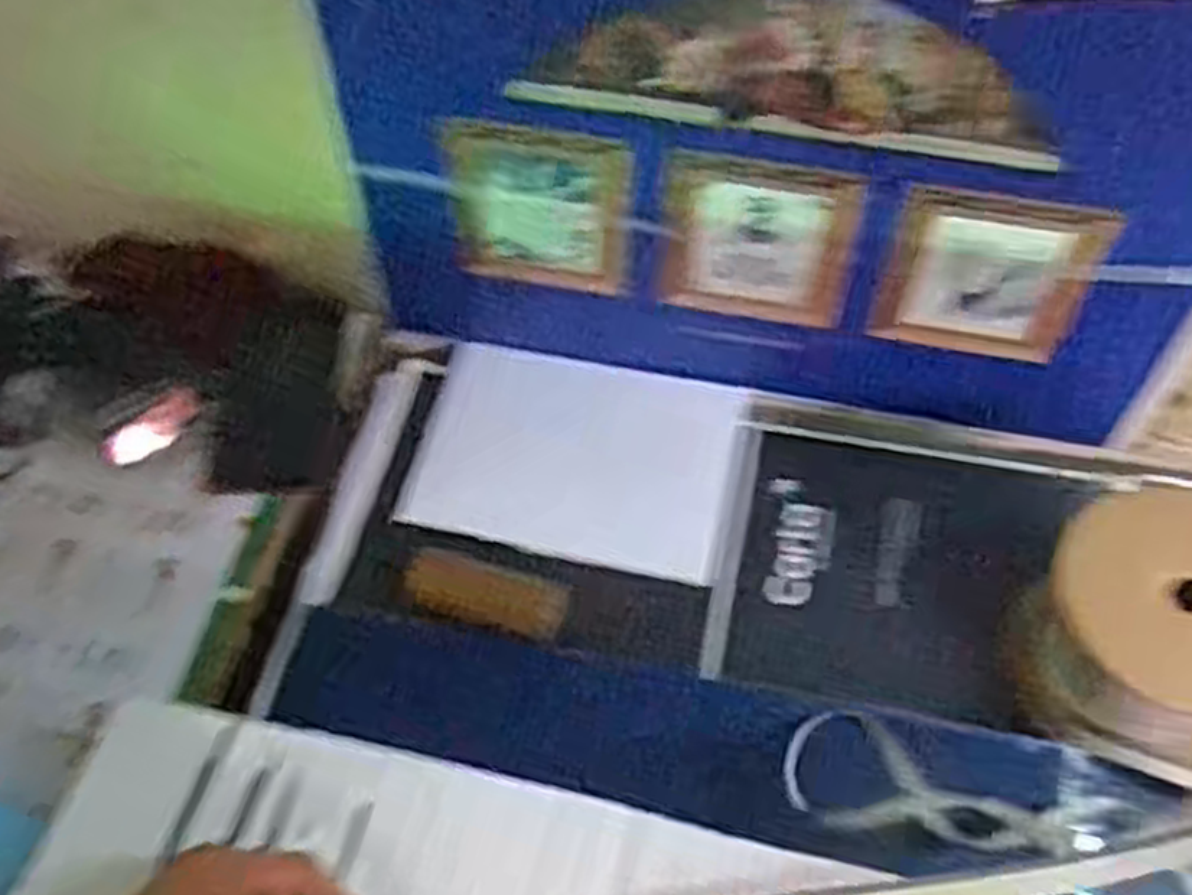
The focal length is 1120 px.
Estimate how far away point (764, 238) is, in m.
0.762
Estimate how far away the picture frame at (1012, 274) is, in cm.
73.8
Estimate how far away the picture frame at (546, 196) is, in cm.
79.0
